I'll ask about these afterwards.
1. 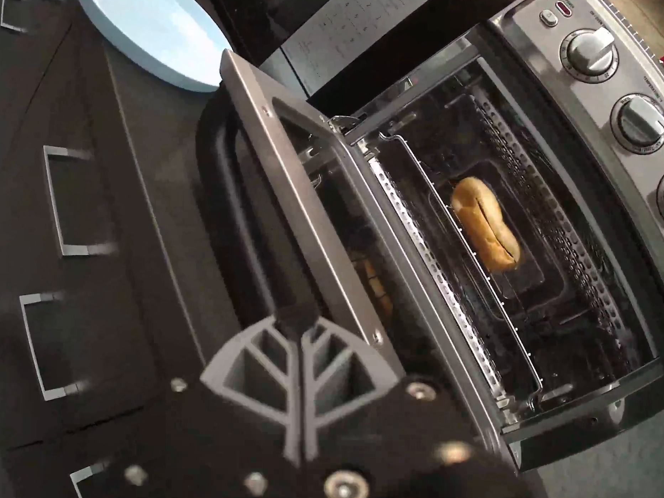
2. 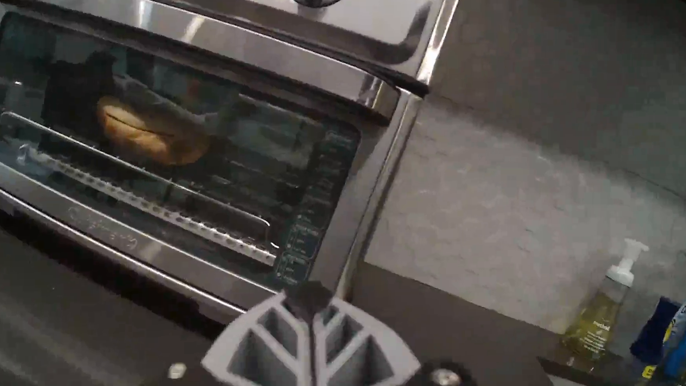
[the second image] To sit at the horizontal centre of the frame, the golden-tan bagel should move right.
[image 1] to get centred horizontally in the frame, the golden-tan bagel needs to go left.
